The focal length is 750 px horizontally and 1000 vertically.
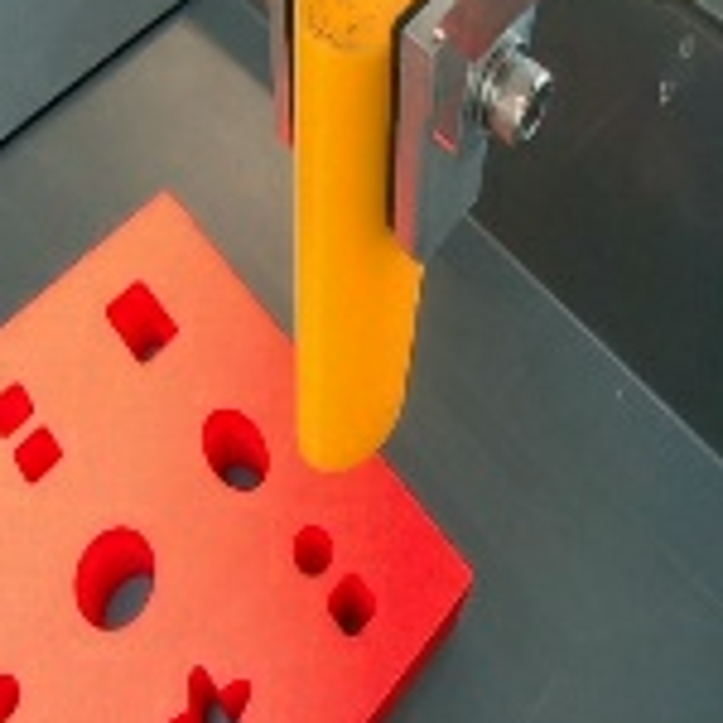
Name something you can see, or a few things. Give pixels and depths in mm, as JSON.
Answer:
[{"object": "red block", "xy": [118, 566], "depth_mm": 358}]

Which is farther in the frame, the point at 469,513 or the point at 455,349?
the point at 455,349

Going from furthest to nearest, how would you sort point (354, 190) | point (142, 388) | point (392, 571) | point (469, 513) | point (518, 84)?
point (469, 513)
point (142, 388)
point (392, 571)
point (354, 190)
point (518, 84)

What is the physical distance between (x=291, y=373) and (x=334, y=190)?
23.4 cm

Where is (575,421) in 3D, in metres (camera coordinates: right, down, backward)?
(0.120, 0.025, -0.428)

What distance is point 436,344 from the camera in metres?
0.444

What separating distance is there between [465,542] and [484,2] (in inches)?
12.18

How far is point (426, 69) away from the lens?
113 mm

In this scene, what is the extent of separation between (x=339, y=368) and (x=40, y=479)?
240 millimetres

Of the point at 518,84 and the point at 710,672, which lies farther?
the point at 710,672

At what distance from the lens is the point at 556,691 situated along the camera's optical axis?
0.371 m

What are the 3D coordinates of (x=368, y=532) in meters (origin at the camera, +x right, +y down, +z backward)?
(0.003, 0.058, -0.346)

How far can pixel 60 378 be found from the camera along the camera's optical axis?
36.7 cm

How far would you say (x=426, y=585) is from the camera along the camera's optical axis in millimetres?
338

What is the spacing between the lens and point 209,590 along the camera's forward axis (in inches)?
12.99

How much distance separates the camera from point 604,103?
0.381 meters

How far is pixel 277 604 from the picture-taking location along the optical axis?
1.081 feet

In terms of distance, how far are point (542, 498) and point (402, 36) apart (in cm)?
32.2
